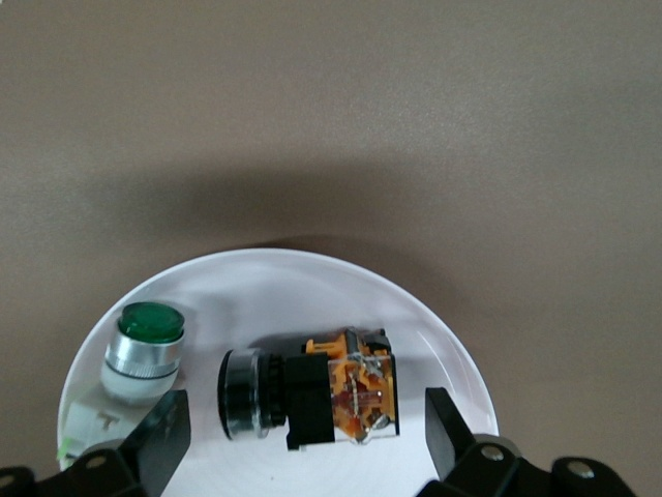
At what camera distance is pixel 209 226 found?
0.172 metres

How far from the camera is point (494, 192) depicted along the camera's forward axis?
164mm

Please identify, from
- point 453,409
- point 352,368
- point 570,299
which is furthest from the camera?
point 570,299

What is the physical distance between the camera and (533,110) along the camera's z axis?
15.8 cm

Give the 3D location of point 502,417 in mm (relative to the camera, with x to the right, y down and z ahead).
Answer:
(78, 78, 185)

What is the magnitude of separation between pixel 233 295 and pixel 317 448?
83 millimetres

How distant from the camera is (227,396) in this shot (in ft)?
0.494

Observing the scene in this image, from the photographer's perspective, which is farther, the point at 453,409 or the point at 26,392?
the point at 26,392

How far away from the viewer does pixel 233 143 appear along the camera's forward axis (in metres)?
0.164

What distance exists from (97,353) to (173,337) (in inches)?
1.29

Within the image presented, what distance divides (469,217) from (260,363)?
10.4 centimetres

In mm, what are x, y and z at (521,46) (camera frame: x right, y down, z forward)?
(73, -79, 153)

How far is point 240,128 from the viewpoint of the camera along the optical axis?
0.163m

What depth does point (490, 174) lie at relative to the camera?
163 mm

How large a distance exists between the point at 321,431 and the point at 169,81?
15.0 centimetres

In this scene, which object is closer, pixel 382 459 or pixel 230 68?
pixel 230 68

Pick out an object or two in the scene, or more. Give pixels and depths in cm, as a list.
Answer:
- orange switch [311, 386]: 15.1 cm

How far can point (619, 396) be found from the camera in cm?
18.0
